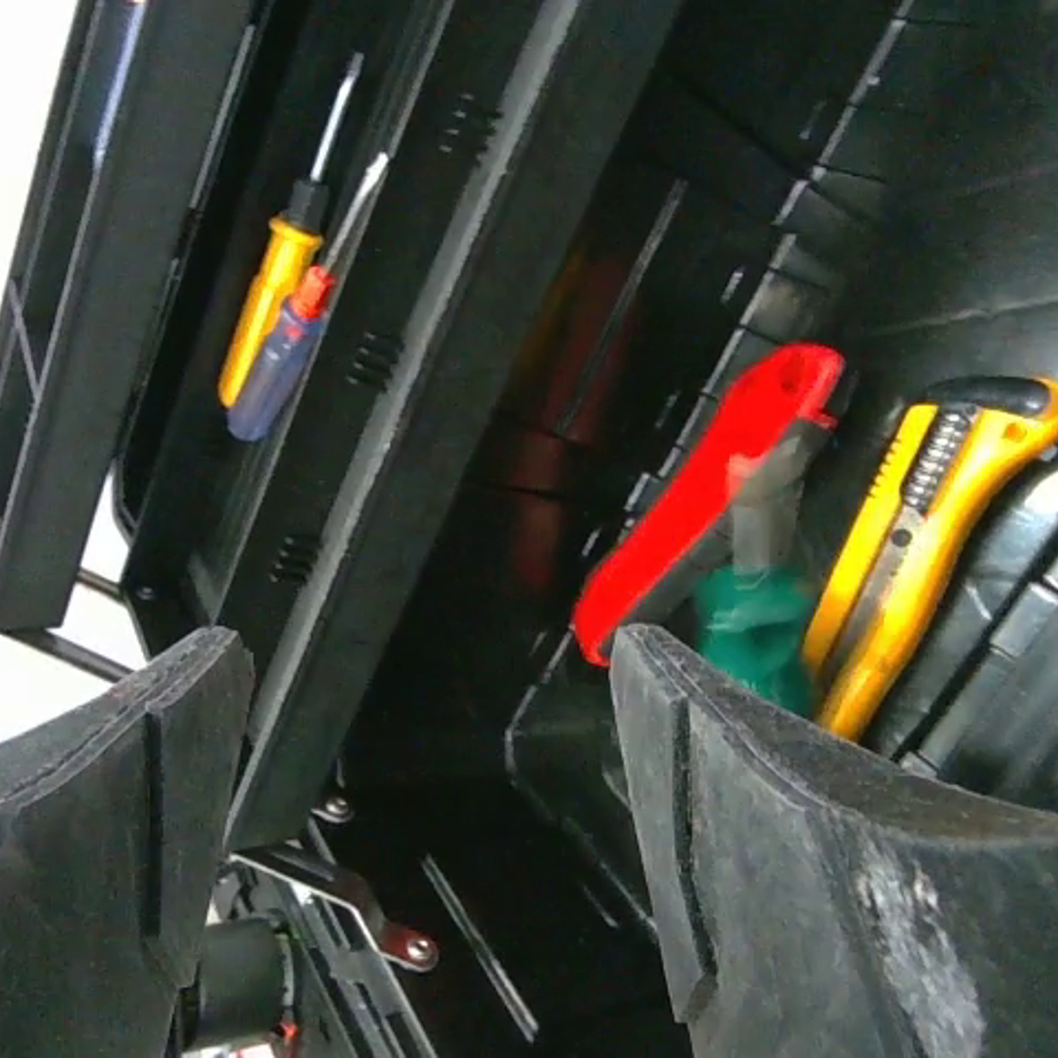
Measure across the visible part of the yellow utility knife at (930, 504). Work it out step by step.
Physical size ≈ 10.2 cm
Endpoints: (814, 678), (1015, 378)
Apparent size = √((1015 - 814)² + (678 - 378)²) = 361 px
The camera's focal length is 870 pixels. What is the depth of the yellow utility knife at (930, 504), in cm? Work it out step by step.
Depth = focal length × physical size / apparent size = 870 × 10.2 / 361 = 24.6 cm
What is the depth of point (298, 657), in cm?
23.2
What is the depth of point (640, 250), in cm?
27.2
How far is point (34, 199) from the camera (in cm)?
36.3
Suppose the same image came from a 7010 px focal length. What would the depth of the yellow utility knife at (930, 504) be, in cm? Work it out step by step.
Depth = focal length × physical size / apparent size = 7010 × 10.2 / 361 = 198.1 cm
